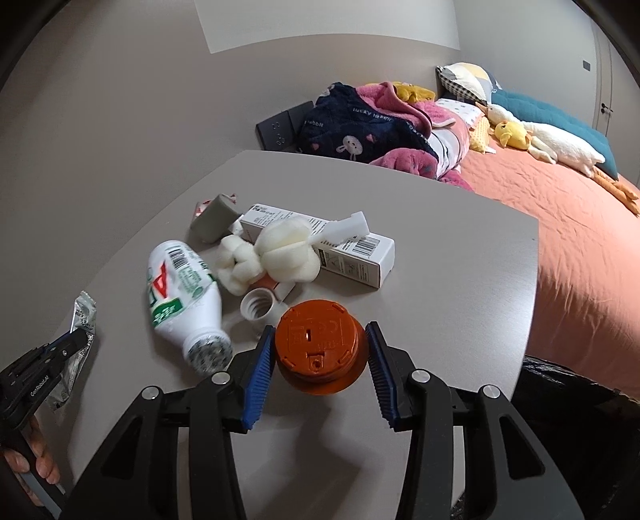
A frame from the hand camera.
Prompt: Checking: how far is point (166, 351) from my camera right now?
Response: Approximately 17.3 centimeters

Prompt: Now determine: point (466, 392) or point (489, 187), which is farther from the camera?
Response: Point (489, 187)

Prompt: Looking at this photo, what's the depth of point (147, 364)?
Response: Approximately 16.6 centimeters

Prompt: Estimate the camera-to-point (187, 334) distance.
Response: Approximately 13.4 centimeters

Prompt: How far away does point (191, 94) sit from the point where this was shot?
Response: Approximately 29.2 centimeters

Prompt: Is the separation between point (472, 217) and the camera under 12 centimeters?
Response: No

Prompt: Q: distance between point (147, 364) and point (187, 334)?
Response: Approximately 9.0 centimeters

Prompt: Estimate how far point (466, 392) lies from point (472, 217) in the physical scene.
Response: Approximately 19.1 centimeters

